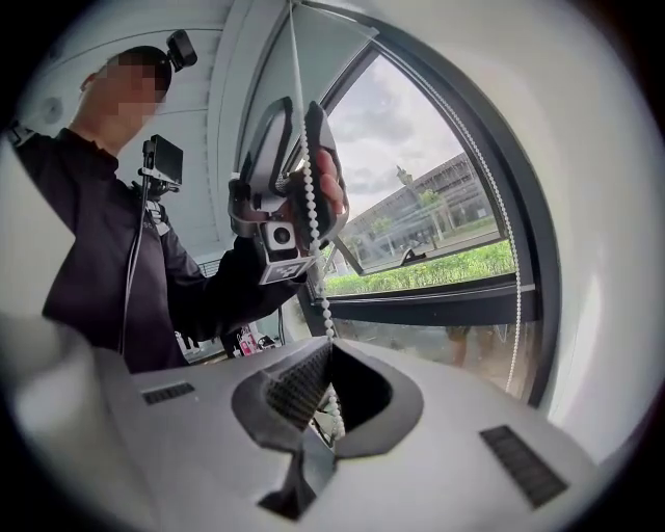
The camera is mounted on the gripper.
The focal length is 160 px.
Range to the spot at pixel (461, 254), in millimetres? I'd say 533 millimetres.
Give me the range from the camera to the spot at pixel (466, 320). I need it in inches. It's about 10.9 inches away.
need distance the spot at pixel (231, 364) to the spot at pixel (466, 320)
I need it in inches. Best guess: 16.3 inches.
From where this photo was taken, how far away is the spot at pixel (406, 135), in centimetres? 42.3 centimetres or so.
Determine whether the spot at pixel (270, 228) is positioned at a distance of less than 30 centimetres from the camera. yep
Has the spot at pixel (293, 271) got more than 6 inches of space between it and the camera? yep
